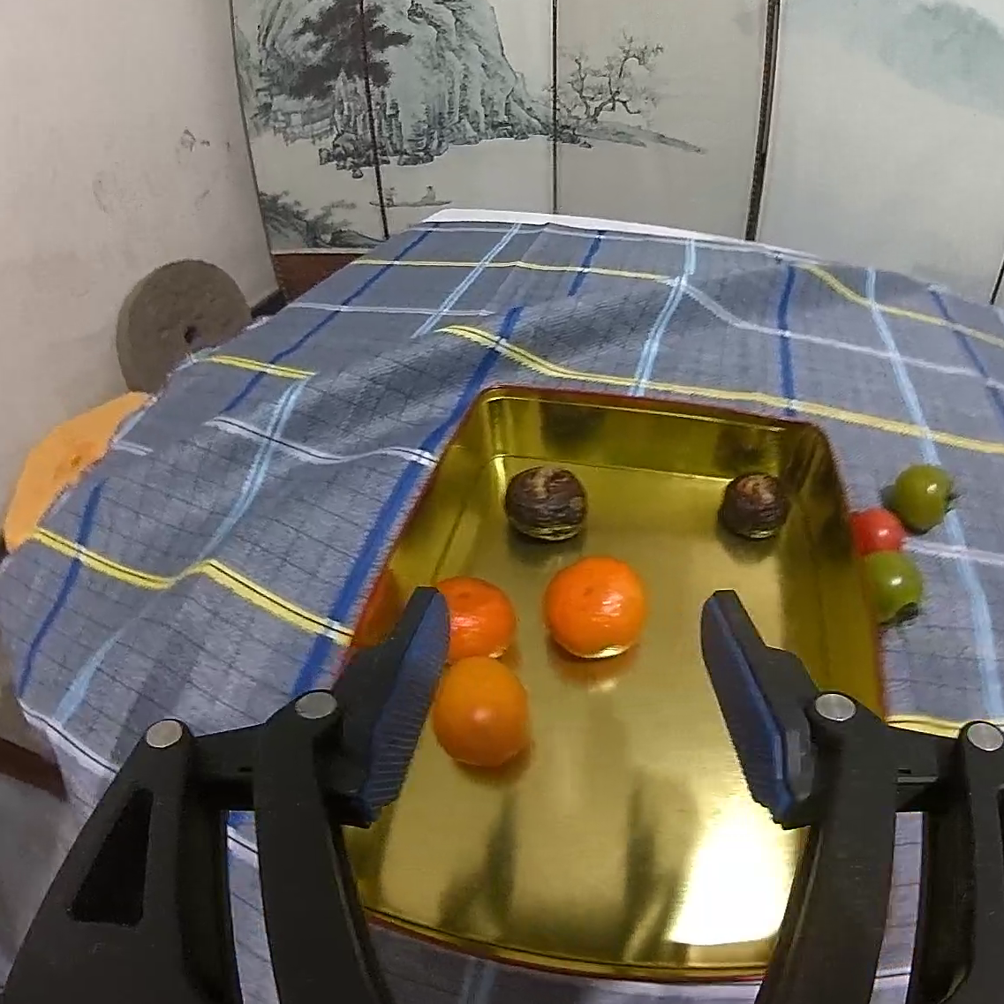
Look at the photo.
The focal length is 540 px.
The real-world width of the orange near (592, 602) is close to 3.9 cm.
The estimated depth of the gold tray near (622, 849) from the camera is 15.2 cm.
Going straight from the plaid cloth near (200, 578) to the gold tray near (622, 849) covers 20.9 cm.
